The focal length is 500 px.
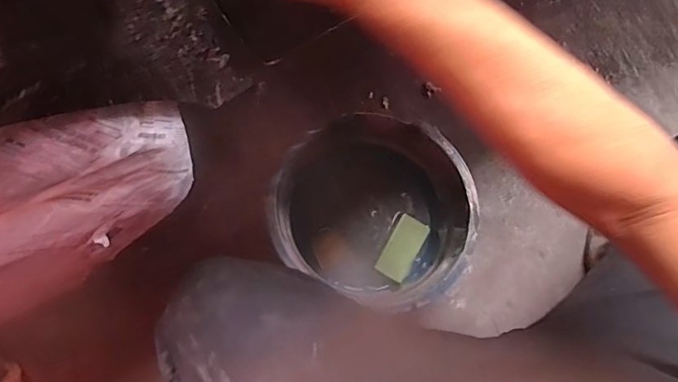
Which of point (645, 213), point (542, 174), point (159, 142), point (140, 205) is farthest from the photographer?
point (140, 205)

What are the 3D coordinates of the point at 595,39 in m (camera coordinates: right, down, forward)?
(0.508, -0.300, 0.964)

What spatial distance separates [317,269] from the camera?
0.77 meters

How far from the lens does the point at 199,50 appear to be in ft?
1.40

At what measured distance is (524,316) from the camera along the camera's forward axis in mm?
858

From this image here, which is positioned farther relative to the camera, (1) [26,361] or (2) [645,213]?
(1) [26,361]

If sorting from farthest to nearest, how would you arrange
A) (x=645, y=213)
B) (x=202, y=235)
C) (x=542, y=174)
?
(x=202, y=235) → (x=542, y=174) → (x=645, y=213)

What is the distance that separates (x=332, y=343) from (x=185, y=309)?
0.15 meters

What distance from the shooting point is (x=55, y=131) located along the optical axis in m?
0.42

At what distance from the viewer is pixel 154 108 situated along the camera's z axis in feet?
1.77

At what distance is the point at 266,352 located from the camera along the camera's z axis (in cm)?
50.3

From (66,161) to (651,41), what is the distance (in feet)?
3.39

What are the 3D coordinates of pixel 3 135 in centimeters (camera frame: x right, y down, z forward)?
(-25.8, -4.4, 39.1)

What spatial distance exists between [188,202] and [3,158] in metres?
0.50

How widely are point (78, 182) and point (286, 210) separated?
0.26 metres

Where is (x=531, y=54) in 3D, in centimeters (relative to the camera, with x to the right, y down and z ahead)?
(12.1, -8.6, 30.8)

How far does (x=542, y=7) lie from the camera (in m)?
0.98

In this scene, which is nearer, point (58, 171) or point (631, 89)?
point (58, 171)

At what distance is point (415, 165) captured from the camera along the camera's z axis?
785 mm

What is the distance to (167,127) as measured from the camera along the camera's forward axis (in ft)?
1.89

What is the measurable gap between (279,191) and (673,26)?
0.86 meters

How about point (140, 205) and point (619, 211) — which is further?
point (140, 205)

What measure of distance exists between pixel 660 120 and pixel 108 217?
3.160 ft
